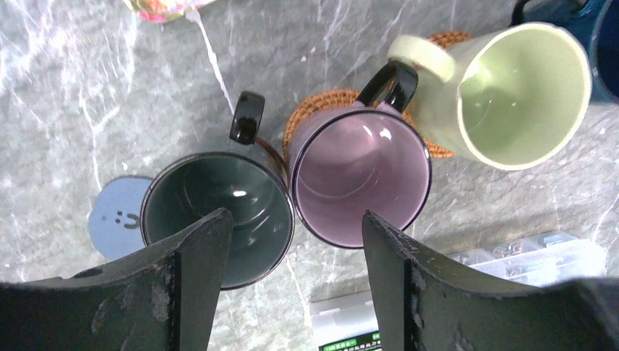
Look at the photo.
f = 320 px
After mirroring the image left-to-right, which would appear higher, the navy blue mug at (587, 17) or the pale green-cream glazed mug at (504, 93)?
A. the navy blue mug B. the pale green-cream glazed mug
Answer: A
Which way should the gripper drift, right or left, to bump into the pale green-cream glazed mug at (504, 93)?
A. left B. right
Answer: B
Leave the rightmost of the two items and take the other. Which one gets taken, the pale green-cream glazed mug at (504, 93) or the glossy mauve-grey ceramic mug at (360, 170)?
A. the pale green-cream glazed mug B. the glossy mauve-grey ceramic mug
Answer: B
If a scanner moves across this frame left to right, which of the navy blue mug at (587, 17) or the glossy mauve-grey ceramic mug at (360, 170) gets scanned earlier?
A. the glossy mauve-grey ceramic mug B. the navy blue mug
Answer: A
